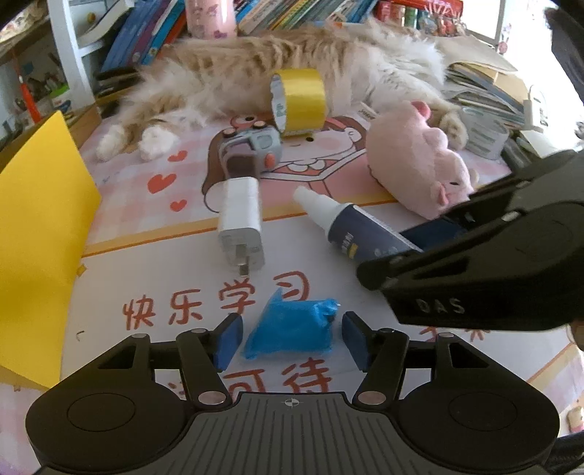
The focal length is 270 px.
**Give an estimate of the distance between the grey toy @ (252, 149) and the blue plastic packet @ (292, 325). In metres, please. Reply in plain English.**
The grey toy @ (252, 149) and the blue plastic packet @ (292, 325) sit about 0.16 metres from each other.

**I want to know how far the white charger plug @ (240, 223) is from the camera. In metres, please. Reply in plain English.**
Measured from the camera, the white charger plug @ (240, 223) is 0.16 metres away.

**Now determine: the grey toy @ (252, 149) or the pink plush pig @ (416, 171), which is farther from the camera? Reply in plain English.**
Of the grey toy @ (252, 149) and the pink plush pig @ (416, 171), the camera is farther from the grey toy.

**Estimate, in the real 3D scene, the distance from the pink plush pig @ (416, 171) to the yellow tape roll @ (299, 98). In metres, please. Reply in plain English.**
The pink plush pig @ (416, 171) and the yellow tape roll @ (299, 98) are 0.14 metres apart.

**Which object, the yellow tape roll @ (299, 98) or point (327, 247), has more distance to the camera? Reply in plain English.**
Ranking the yellow tape roll @ (299, 98) and point (327, 247) by depth, the farther comes out as the yellow tape roll @ (299, 98).

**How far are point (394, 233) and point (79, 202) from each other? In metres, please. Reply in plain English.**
distance from point (394, 233) to point (79, 202) is roughly 0.27 metres

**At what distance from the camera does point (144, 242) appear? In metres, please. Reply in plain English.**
Point (144, 242) sits 0.21 metres from the camera.

